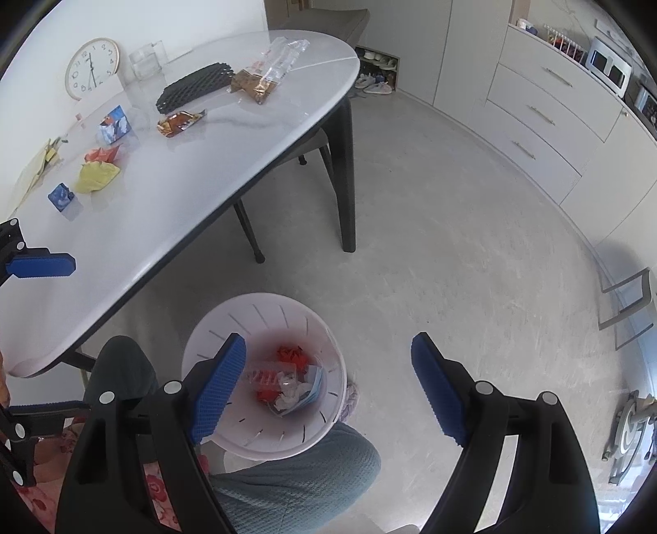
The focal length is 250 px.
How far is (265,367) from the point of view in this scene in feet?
1.740

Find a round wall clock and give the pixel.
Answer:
[91, 68]

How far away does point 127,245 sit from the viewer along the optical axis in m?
0.164

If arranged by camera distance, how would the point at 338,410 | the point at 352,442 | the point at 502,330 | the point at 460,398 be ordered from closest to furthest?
the point at 460,398
the point at 338,410
the point at 352,442
the point at 502,330

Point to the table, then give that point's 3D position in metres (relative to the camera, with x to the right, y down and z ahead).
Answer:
(197, 181), at (-0.113, -0.078, 0.190)

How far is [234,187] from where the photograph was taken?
0.187 metres

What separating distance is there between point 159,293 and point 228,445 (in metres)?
0.942

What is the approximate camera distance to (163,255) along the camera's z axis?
164 millimetres

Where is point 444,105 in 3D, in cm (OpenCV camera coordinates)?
(86.1, -122.2, 143.2)

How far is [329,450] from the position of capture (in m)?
0.337

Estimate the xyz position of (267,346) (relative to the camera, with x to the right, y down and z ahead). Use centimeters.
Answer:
(-13.0, 16.4, 52.2)

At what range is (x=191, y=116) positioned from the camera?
0.749 ft

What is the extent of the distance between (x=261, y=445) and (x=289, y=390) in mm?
188

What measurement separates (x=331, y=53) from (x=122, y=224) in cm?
45.5

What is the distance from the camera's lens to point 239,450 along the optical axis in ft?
0.907

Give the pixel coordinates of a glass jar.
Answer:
(144, 63)

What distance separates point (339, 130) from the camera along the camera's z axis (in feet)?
1.674

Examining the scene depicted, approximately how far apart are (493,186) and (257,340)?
57.51 inches

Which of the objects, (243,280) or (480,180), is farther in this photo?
(480,180)

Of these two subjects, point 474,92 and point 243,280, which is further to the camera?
point 474,92
